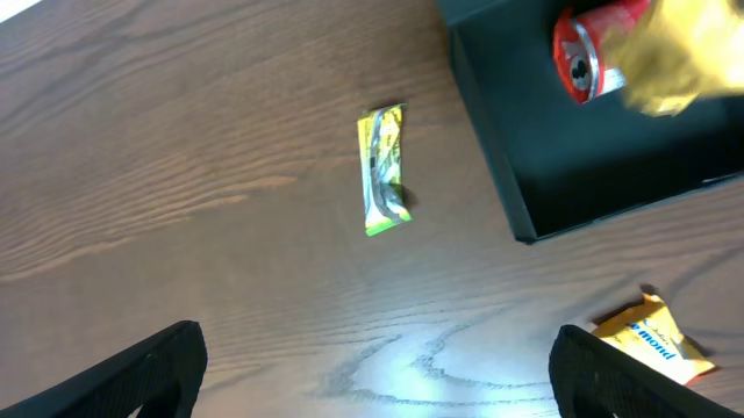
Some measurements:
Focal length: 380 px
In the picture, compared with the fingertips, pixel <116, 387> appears lower.
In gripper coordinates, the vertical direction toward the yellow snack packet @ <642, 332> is down.
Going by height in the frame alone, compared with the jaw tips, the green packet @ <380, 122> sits higher.
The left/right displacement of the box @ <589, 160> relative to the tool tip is 8 in right.
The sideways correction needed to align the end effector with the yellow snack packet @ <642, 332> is 8 in right.
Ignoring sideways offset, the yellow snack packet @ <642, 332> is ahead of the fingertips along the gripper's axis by 6 in.
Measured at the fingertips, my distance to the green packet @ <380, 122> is 11 in.
